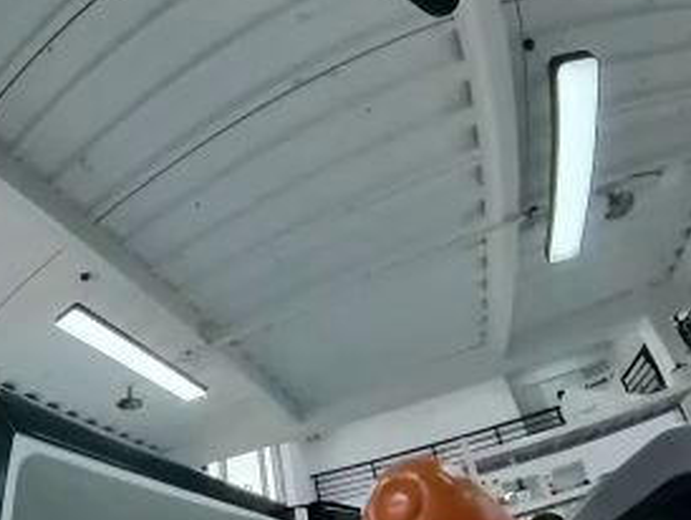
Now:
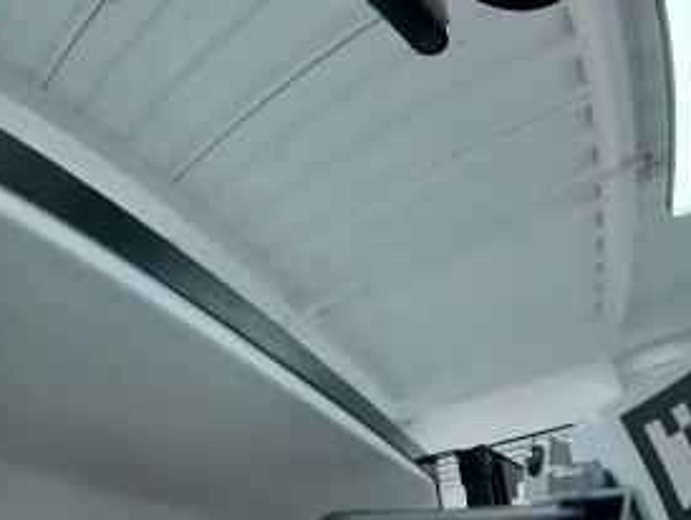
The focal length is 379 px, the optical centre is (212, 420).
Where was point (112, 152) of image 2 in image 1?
[38, 193]
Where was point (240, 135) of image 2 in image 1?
[160, 183]
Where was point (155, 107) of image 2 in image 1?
[81, 152]
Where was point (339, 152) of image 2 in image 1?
[249, 204]
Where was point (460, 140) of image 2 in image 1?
[358, 196]
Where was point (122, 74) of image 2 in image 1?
[53, 119]
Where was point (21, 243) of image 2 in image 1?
[63, 465]
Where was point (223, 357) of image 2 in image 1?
[148, 490]
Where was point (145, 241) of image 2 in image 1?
[112, 447]
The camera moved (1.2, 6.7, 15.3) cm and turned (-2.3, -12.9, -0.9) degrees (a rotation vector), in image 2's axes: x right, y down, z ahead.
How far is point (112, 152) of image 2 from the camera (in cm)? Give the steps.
Match in image 1: (38, 193)
Lens distortion: too large to triangulate
Depth by eye ~ 143.8 cm
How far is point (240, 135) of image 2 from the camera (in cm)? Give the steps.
Match in image 1: (160, 183)
Lens distortion: too large to triangulate
Depth by eye ~ 144.2 cm
